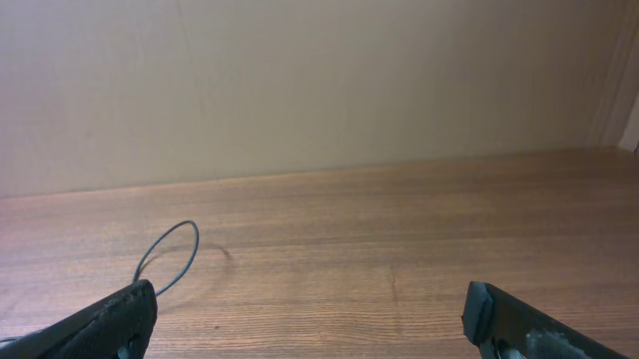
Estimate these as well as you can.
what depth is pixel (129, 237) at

The camera is 485 millimeters from pixel (129, 237).

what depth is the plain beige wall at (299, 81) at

The camera is 571 millimeters from the plain beige wall at (299, 81).

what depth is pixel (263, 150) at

The camera is 628 millimeters from pixel (263, 150).

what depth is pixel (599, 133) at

The camera is 602 millimeters from pixel (599, 133).

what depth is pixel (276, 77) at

The camera is 569 millimeters from pixel (276, 77).

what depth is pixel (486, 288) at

The camera is 87 millimeters from pixel (486, 288).

